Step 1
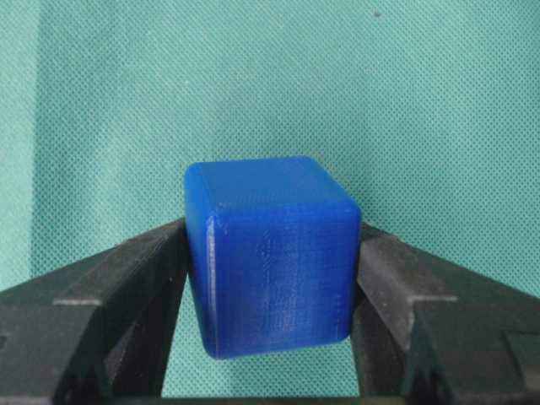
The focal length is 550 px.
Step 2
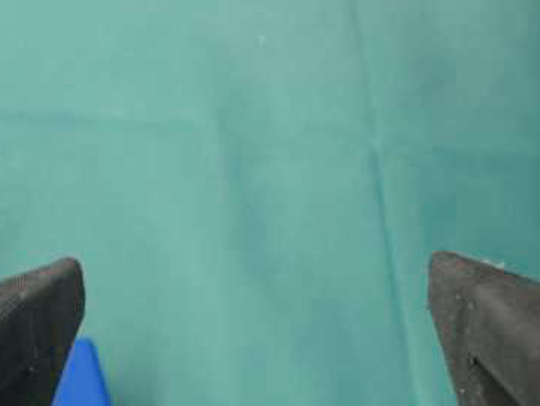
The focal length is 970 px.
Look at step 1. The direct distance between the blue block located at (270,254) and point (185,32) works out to 102 mm.
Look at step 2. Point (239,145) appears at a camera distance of 545 mm.
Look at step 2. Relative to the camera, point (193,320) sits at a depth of 482 mm.
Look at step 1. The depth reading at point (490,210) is 199 mm.
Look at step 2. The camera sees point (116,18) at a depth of 575 mm.
